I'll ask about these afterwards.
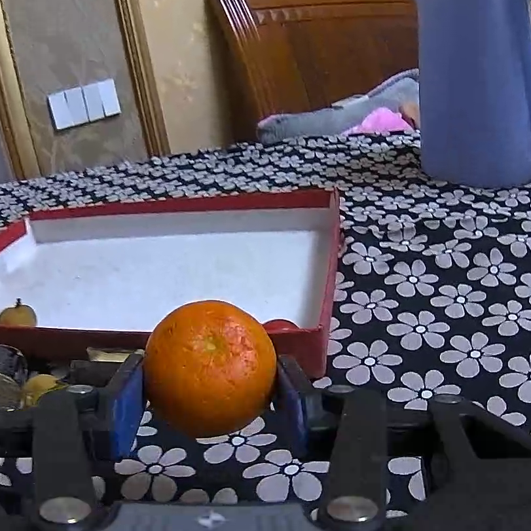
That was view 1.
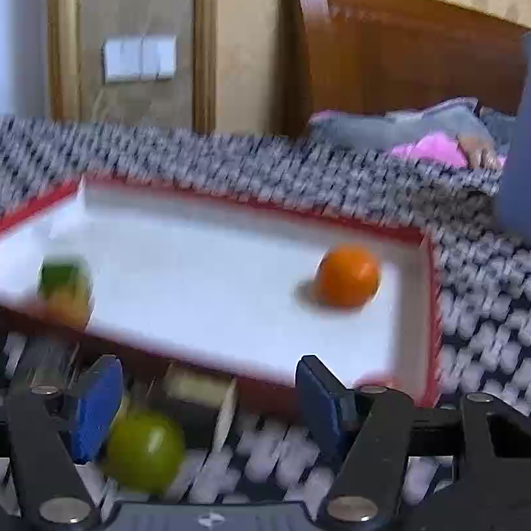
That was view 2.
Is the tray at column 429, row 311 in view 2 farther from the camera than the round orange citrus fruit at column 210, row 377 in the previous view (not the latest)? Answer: Yes
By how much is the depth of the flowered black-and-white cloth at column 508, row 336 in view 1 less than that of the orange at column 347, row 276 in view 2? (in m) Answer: 0.070m
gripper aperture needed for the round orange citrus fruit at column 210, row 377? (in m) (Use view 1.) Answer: 0.035m
